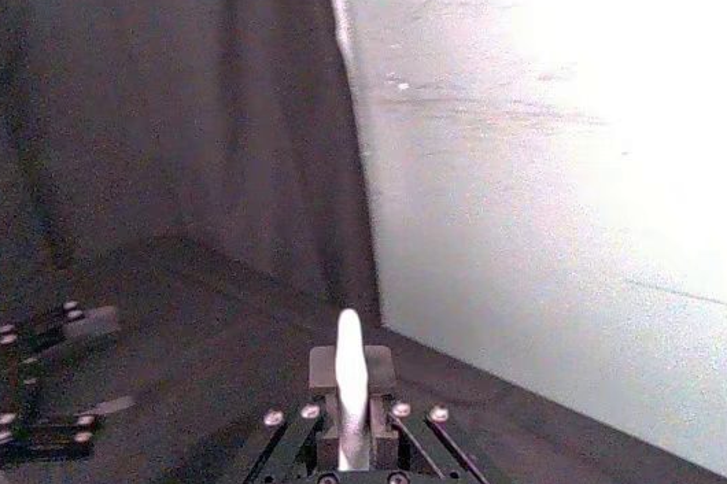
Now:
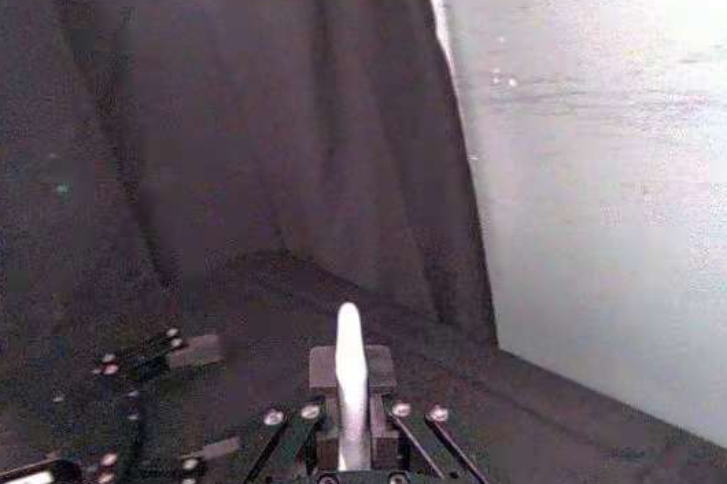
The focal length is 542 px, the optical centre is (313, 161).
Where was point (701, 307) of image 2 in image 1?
[548, 289]
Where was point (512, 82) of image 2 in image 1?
[402, 86]
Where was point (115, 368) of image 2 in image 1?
[13, 337]
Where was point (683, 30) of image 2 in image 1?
[543, 52]
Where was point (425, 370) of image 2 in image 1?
[310, 345]
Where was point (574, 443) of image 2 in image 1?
[430, 402]
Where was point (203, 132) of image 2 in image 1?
[105, 116]
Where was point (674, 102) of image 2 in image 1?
[533, 112]
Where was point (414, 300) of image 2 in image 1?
[307, 285]
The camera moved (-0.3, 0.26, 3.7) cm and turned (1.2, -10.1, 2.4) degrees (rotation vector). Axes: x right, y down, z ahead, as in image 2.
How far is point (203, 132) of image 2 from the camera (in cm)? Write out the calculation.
Match in image 1: (105, 116)
Lens distortion: small
Without the rotation = (105, 116) rotated by (-1.2, 10.1, -2.4) degrees = (208, 136)
Shift in x = 208 − 203 = 5 px, too small to triangulate
Depth ≈ 71.6 cm
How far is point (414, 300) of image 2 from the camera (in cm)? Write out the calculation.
Match in image 1: (307, 285)
Lens distortion: small
Without the rotation = (307, 285) rotated by (-1.2, 10.1, -2.4) degrees = (409, 297)
Shift in x = 409 − 414 = -5 px, too small to triangulate
Depth ≈ 85.8 cm
